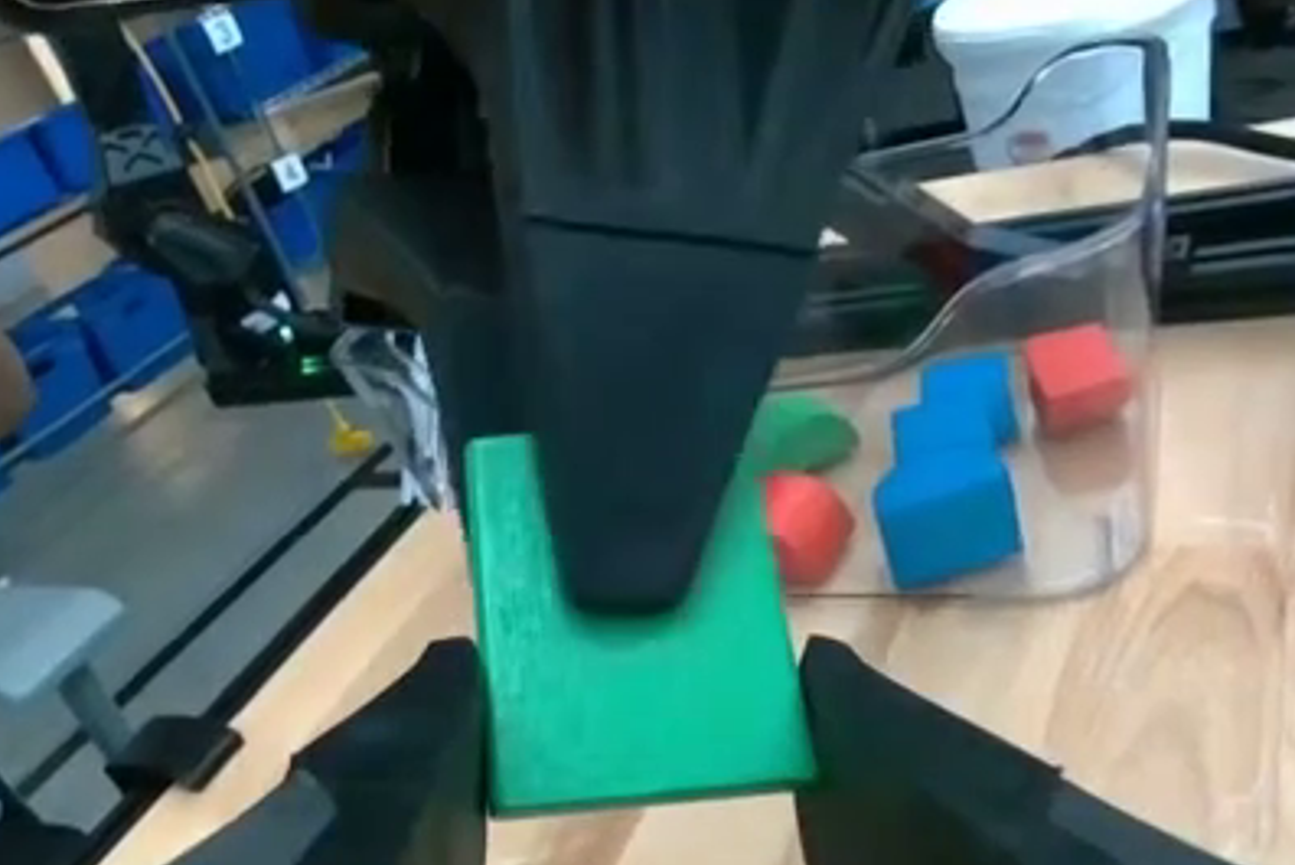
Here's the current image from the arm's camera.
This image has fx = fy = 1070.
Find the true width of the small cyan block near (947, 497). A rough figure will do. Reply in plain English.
Around 0.04 m across.
